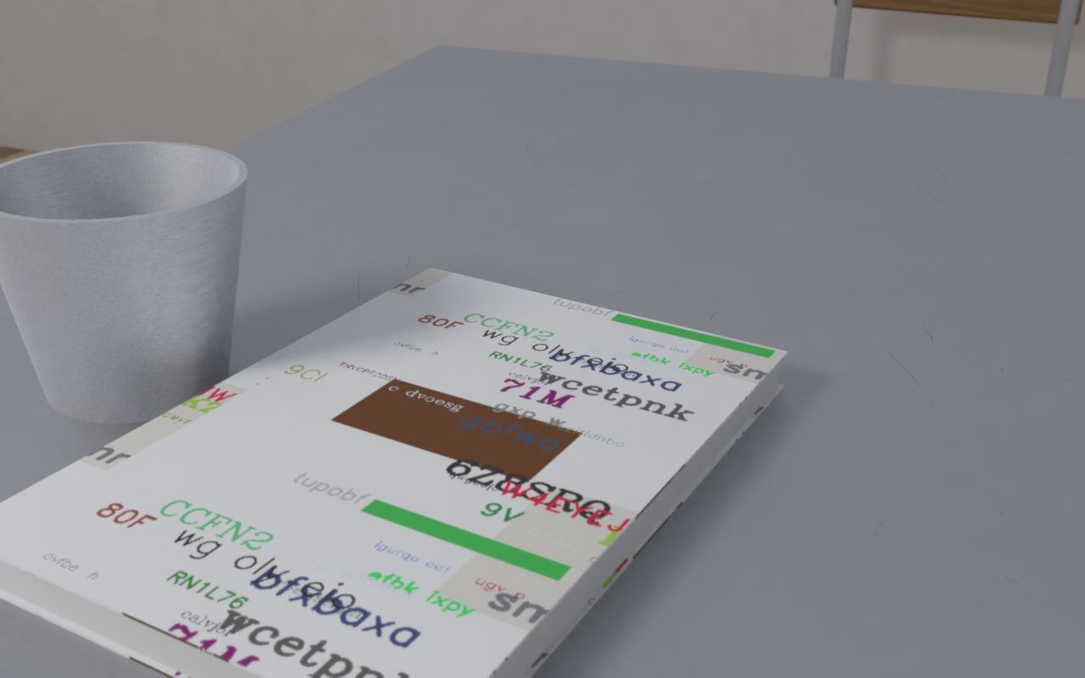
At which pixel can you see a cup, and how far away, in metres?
(123, 280), 0.390 metres

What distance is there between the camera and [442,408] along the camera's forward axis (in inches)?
15.87

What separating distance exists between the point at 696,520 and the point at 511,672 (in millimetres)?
95

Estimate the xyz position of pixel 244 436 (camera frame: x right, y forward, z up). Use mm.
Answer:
(-94, 385, -31)

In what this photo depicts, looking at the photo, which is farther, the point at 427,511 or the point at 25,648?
the point at 427,511

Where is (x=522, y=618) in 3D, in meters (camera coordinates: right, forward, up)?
(-0.005, 0.304, -0.070)

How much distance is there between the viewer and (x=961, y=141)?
30.26 inches

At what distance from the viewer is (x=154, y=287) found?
1.300 feet

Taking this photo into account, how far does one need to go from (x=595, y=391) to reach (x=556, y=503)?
2.86 inches

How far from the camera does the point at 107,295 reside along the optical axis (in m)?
0.391

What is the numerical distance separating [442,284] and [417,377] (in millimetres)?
86

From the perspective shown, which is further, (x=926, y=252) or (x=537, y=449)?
(x=926, y=252)

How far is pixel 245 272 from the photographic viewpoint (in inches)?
21.63

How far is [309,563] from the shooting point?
32.4cm

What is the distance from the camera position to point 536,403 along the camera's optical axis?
1.337 ft

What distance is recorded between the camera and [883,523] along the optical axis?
1.220 ft

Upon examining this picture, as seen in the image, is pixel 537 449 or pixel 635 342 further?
pixel 635 342

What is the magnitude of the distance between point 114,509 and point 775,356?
232 mm
